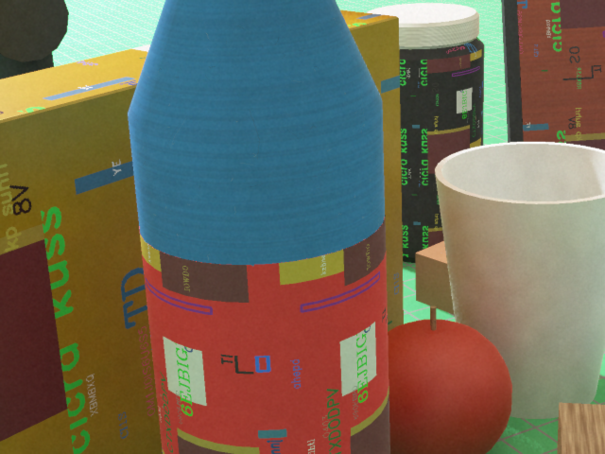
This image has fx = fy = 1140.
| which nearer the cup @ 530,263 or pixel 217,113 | pixel 217,113 |
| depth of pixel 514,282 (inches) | 19.3 |
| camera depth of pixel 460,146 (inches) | 26.5 |
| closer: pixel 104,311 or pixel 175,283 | pixel 175,283 |
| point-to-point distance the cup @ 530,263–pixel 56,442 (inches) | 8.3 |
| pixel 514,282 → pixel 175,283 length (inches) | 8.1 |
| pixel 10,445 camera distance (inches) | 15.4 |
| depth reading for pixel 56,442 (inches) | 16.0 |
